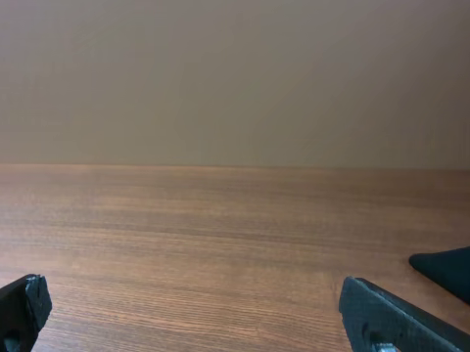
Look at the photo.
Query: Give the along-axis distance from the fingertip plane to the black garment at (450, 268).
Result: approx. 7.3 in
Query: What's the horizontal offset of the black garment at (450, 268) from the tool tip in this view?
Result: right: 10.4 in
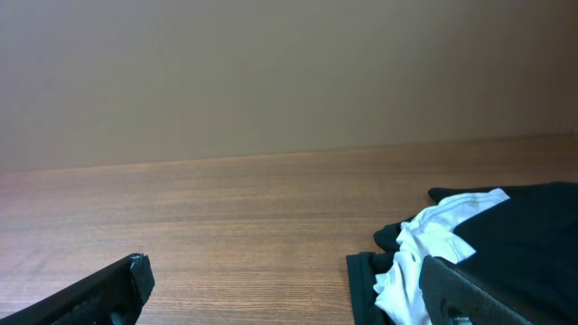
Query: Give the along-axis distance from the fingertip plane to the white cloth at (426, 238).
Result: approx. 7.6 in
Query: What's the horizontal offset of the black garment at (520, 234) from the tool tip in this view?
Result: right: 10.0 in
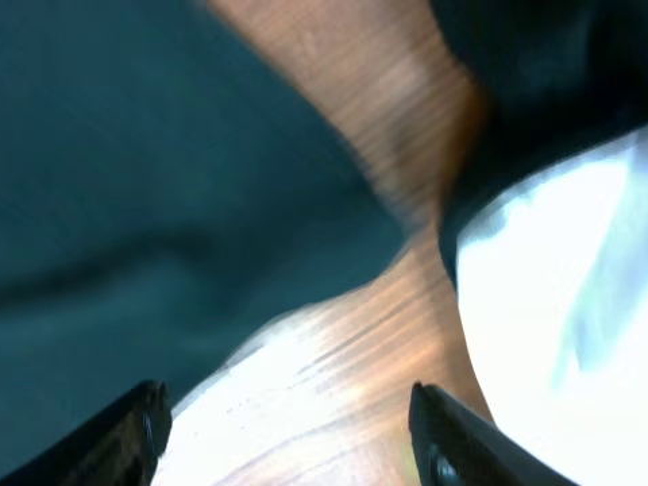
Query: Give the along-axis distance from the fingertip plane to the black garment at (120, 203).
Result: approx. 3.5 in
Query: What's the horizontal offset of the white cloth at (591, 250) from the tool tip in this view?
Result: right: 4.9 in
